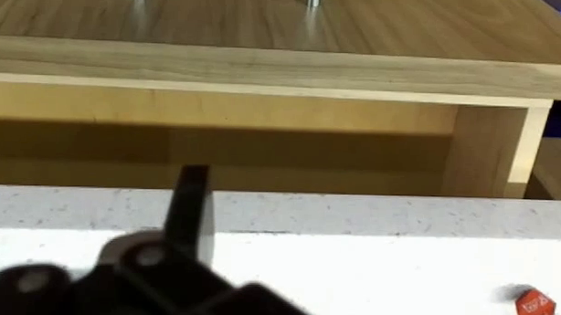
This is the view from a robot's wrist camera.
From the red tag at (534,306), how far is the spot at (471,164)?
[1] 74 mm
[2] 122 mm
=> 2
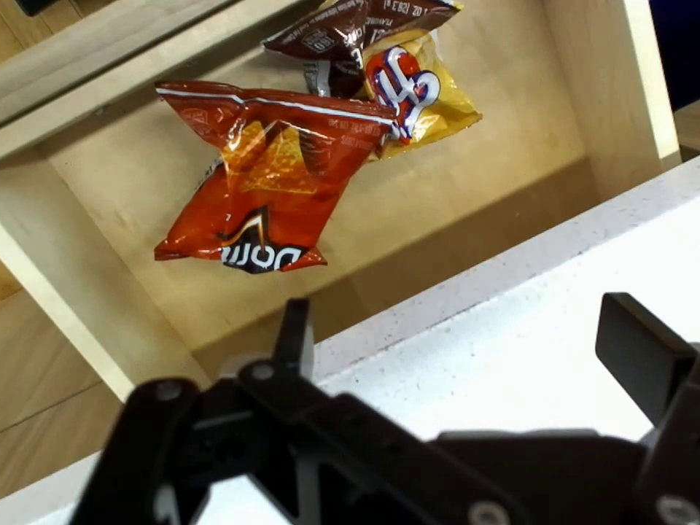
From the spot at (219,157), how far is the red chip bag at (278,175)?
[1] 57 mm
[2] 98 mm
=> 1
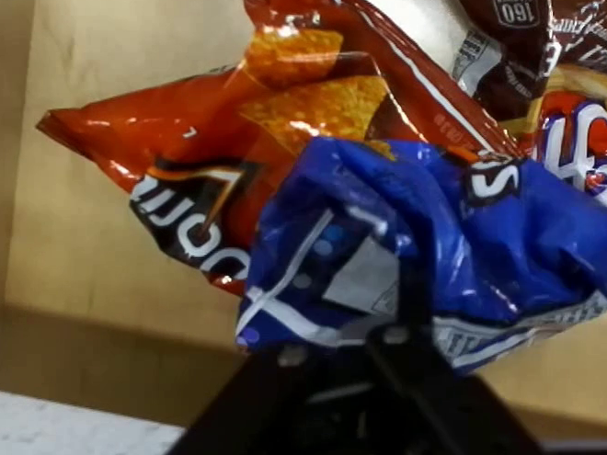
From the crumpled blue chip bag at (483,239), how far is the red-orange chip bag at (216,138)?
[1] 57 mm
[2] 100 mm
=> 2
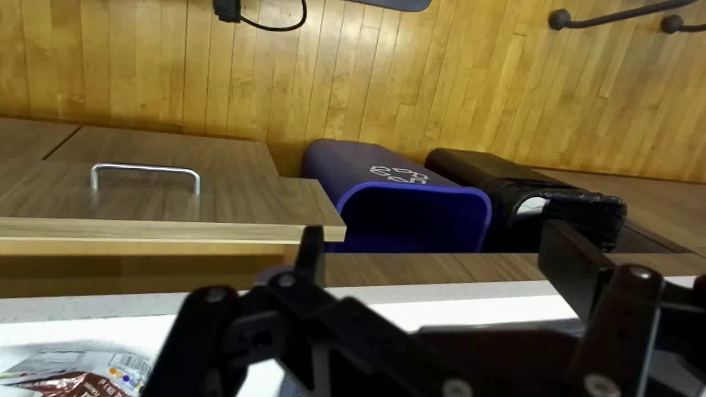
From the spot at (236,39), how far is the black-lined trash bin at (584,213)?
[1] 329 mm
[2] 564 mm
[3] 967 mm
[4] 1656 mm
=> 3
